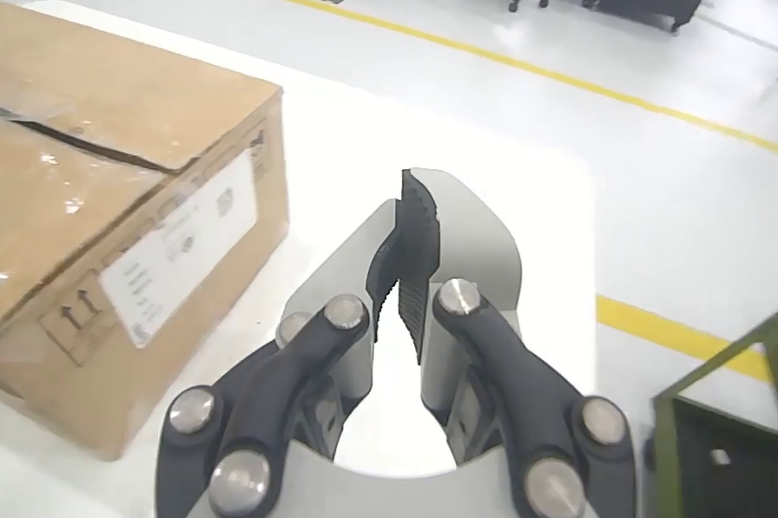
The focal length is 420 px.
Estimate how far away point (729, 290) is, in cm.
134.6
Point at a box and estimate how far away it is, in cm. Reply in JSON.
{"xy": [76, 197], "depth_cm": 21.7}
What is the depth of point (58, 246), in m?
0.20
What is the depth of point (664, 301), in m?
1.27
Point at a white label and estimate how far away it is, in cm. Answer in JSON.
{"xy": [157, 273], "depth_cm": 25.4}
